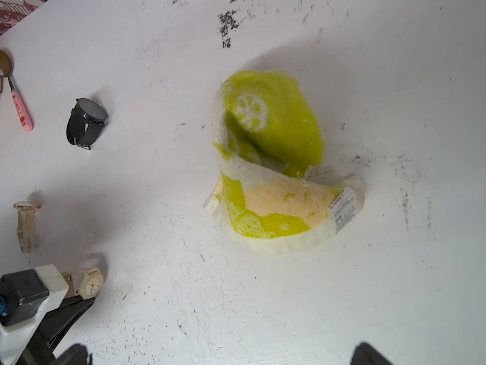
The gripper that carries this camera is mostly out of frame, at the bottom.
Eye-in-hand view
By how much, and which way, is the black watch off to the side of the gripper in millimeters? Format: JSON Positive means right. -> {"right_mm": -181}
In the wrist-mounted camera's picture, how far above or below the tool's aim does the black watch appear in millimeters? Format: JSON Count down as positive. -> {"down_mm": -27}
After going 500 mm forward, am I still short of the black watch? Format: JSON -> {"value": false}
